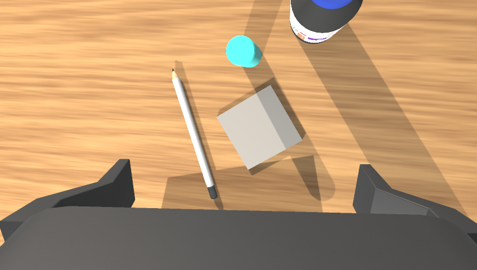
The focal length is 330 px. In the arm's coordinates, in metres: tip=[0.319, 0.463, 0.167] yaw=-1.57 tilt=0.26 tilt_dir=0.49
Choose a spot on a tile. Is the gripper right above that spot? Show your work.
Tile: at (259, 127)
Where the gripper would land: (266, 126)
Error right in the image ≈ -0.006 m
Error up in the image ≈ -0.002 m
Image right, in the arm's axes = (cos(yaw), sin(yaw)) = (cos(-1.57), sin(-1.57)) = (0.001, -1.000)
Image up, in the arm's axes = (-sin(yaw), cos(yaw)) = (1.000, 0.001)
Move = error right · image right + error up · image up = -0.006 · (0.001, -1.000) + (-0.002) · (1.000, 0.001) = (-0.002, 0.006) m
New position = tip + move = (0.319, 0.463) + (-0.002, 0.006) = (0.317, 0.469) m
Distance to move = √((-0.002)² + 0.006²) = 0.006 m
Lined up (within 0.02 m)? 0.006 < 0.02, so yes
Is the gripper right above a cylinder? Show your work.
Cylinder: at (243, 52)
Where the gripper would land: (266, 126)
Error right in the image ≈ -0.016 m
Error up in the image ≈ 0.067 m
Image right, in the arm's axes = (cos(yaw), sin(yaw)) = (cos(-1.57), sin(-1.57)) = (0.001, -1.000)
Image up, in the arm's axes = (-sin(yaw), cos(yaw)) = (1.000, 0.001)
Move = error right · image right + error up · image up = -0.016 · (0.001, -1.000) + 0.067 · (1.000, 0.001) = (0.067, 0.016) m
New position = tip + move = (0.319, 0.463) + (0.067, 0.016) = (0.386, 0.479) m
Distance to move = √(0.067² + 0.016²) = 0.069 m
Lined up (within 0.02 m)? 0.069 ≥ 0.02, so no
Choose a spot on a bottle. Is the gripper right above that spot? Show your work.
Bottle: at (320, 18)
Where the gripper would land: (266, 126)
Error right in the image ≈ 0.037 m
Error up in the image ≈ 0.084 m
Image right, in the arm's axes = (cos(yaw), sin(yaw)) = (cos(-1.57), sin(-1.57)) = (0.001, -1.000)
Image up, in the arm's axes = (-sin(yaw), cos(yaw)) = (1.000, 0.001)
Move = error right · image right + error up · image up = 0.037 · (0.001, -1.000) + 0.084 · (1.000, 0.001) = (0.084, -0.037) m
New position = tip + move = (0.319, 0.463) + (0.084, -0.037) = (0.403, 0.426) m
Distance to move = √(0.084² + (-0.037)²) = 0.092 m
Lined up (within 0.02 m)? 0.092 ≥ 0.02, so no
